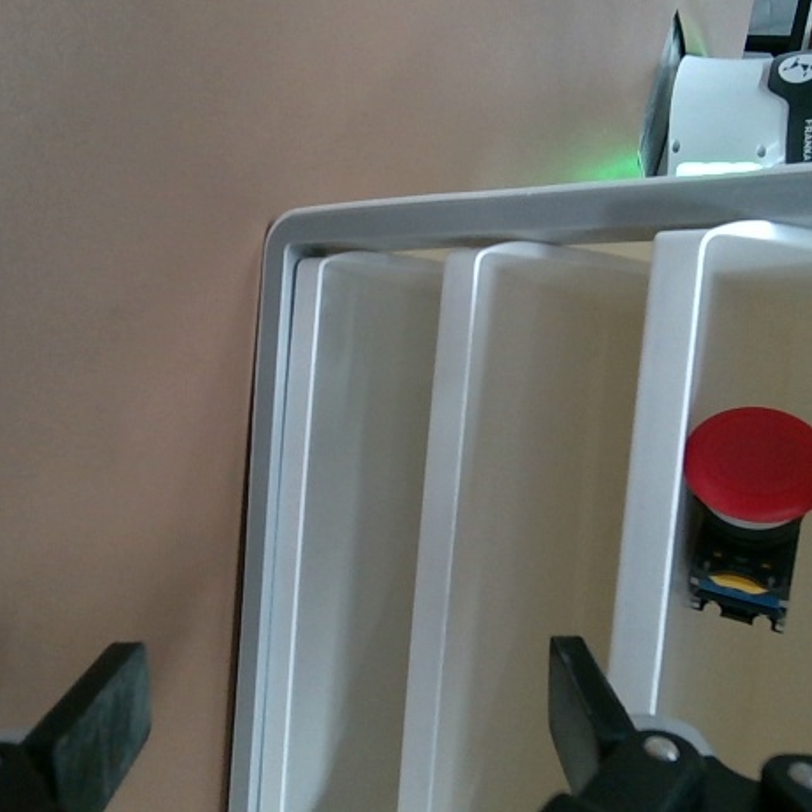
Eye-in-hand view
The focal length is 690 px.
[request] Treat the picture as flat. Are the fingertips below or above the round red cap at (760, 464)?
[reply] In the picture, the fingertips are below the round red cap at (760, 464).
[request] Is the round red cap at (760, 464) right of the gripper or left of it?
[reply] From the hand's current position, the round red cap at (760, 464) is to the right.
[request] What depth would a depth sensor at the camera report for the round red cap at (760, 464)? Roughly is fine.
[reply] The round red cap at (760, 464) is at a depth of 8 inches.
